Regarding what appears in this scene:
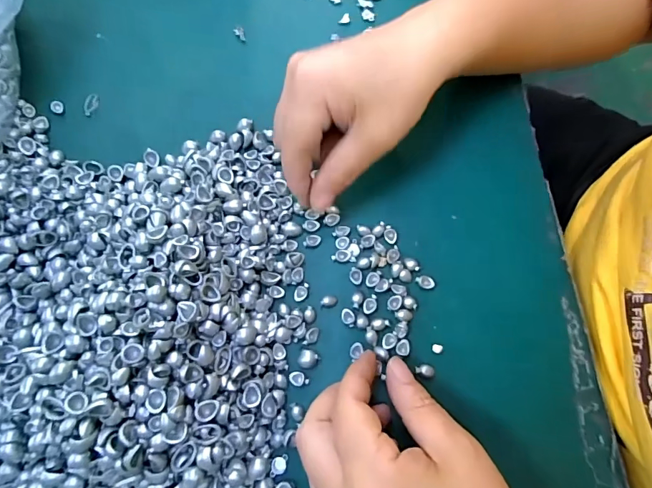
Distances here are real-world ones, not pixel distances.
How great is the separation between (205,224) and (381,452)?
0.522 ft

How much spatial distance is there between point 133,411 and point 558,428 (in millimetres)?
225

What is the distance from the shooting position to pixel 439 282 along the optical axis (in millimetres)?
257

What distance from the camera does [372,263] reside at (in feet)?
0.857

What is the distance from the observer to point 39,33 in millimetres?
326

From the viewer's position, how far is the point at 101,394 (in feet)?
0.718

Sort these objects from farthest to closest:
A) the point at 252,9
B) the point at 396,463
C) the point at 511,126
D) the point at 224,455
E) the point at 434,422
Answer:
the point at 252,9 → the point at 511,126 → the point at 224,455 → the point at 434,422 → the point at 396,463

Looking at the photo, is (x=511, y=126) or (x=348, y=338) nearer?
(x=348, y=338)

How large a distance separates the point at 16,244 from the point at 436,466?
0.868 ft

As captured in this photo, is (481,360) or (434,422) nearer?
(434,422)

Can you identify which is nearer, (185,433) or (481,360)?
(185,433)

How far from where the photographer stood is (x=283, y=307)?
0.854 ft

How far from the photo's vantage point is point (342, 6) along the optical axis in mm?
313

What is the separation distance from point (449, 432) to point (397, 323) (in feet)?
0.219

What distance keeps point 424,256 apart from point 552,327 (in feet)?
0.273

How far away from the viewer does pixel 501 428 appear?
0.234m

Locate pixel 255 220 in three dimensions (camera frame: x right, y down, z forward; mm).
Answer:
(-45, -15, 269)

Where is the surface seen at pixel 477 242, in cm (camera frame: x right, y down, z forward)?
(9.4, -0.2, 26.2)

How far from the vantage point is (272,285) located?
0.262 metres

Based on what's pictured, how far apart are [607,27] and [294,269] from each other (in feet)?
0.813

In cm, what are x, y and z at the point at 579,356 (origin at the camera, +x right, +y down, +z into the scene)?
(14.5, 6.4, 24.2)

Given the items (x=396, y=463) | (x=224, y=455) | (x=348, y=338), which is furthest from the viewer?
(x=348, y=338)

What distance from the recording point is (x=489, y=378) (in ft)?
0.800
